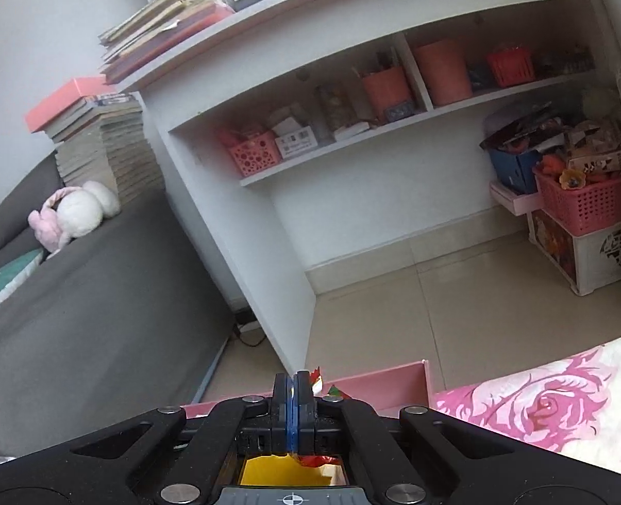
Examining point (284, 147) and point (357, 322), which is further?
point (357, 322)

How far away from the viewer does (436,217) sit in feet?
3.593

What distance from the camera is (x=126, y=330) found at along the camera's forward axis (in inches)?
28.87

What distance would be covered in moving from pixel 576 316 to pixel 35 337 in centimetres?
105.4

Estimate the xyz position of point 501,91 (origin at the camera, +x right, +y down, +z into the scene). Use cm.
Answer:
(43.5, -37.7, 75.0)

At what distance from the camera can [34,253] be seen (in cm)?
75.3

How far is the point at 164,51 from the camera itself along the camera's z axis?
53.0cm

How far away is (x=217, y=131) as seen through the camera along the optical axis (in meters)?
0.851

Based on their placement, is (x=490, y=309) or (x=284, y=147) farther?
(x=284, y=147)

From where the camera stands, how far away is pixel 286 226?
114.3 centimetres

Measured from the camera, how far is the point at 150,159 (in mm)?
1003

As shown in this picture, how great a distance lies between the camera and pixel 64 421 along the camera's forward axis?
1.670 ft

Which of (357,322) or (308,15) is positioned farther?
(357,322)

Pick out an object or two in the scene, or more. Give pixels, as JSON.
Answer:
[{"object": "red wrapper", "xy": [317, 378]}]

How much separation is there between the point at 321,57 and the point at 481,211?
71.6 centimetres

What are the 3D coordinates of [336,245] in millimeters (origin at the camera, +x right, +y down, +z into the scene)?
(79, -21, 1163)

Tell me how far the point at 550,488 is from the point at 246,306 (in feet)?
3.902

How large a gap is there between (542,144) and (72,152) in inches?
43.98
